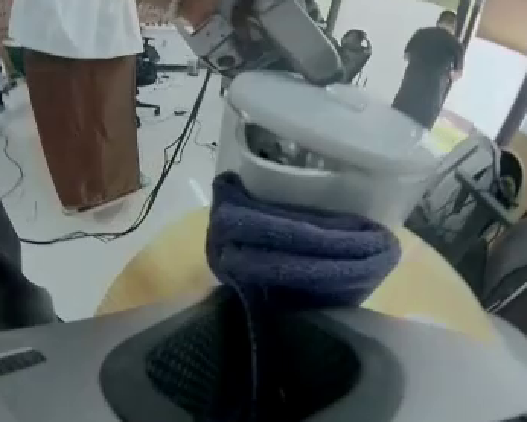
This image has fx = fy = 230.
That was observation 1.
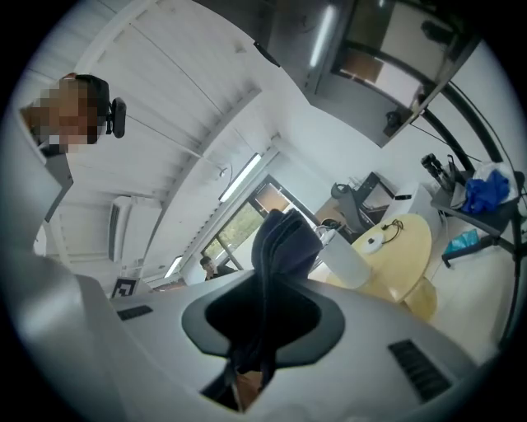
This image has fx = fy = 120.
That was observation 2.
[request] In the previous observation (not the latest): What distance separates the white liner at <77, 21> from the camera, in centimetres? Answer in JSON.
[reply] {"result_cm": 40.8}
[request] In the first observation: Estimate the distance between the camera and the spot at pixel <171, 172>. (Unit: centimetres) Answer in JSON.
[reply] {"result_cm": 143.8}
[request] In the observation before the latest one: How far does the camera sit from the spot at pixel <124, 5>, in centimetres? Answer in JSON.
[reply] {"result_cm": 47.8}
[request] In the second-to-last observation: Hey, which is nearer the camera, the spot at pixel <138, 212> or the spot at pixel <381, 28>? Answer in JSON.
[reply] {"result": "spot at pixel <138, 212>"}
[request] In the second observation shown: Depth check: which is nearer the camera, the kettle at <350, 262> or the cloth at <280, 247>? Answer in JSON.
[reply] {"result": "cloth"}
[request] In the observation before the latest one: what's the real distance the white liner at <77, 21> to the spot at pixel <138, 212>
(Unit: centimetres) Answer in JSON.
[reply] {"result_cm": 93.0}
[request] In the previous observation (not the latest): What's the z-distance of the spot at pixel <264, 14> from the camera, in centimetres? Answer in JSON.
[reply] {"result_cm": 13.5}
